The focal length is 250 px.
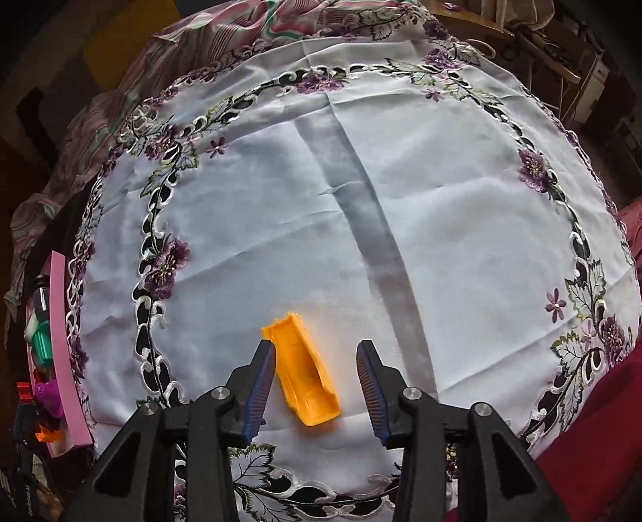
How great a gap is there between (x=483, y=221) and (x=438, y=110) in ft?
0.496

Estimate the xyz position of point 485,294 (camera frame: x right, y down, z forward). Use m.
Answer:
(0.125, 0.010, 0.149)

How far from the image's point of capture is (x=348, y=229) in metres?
0.182

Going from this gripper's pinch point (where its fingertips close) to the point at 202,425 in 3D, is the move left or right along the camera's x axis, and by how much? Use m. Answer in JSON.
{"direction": "left", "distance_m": 0.035}

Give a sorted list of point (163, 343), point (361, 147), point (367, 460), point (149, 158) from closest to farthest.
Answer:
point (367, 460) < point (163, 343) < point (361, 147) < point (149, 158)

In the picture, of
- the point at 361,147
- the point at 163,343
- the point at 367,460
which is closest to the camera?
the point at 367,460

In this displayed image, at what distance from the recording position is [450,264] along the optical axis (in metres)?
0.161

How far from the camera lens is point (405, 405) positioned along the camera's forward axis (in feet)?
0.229

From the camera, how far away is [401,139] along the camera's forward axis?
7.84 inches

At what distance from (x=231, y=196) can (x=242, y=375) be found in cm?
17.5

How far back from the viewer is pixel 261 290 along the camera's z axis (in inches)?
7.06

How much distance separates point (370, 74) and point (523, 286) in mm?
308

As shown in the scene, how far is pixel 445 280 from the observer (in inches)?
6.21

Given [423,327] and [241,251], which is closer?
[423,327]

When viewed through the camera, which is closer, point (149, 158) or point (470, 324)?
point (470, 324)

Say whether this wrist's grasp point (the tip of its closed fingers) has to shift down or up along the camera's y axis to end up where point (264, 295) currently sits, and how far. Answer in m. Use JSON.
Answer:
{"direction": "up", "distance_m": 0.025}

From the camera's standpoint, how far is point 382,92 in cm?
22.2

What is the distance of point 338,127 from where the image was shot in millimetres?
213

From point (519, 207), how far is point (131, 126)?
567 mm

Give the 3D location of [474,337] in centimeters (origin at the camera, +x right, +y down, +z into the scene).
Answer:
(11.1, 4.0, 14.2)

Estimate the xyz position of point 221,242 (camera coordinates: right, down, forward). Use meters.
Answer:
(-0.080, -0.032, 0.198)

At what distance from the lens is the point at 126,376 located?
175 millimetres

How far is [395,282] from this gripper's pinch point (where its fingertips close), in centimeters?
7.2

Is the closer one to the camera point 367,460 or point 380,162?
point 367,460

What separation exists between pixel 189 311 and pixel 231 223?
83 millimetres

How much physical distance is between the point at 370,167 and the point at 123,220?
0.293 meters

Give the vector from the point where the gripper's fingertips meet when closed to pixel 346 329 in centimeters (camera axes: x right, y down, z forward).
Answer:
(1.9, -0.4, 3.1)
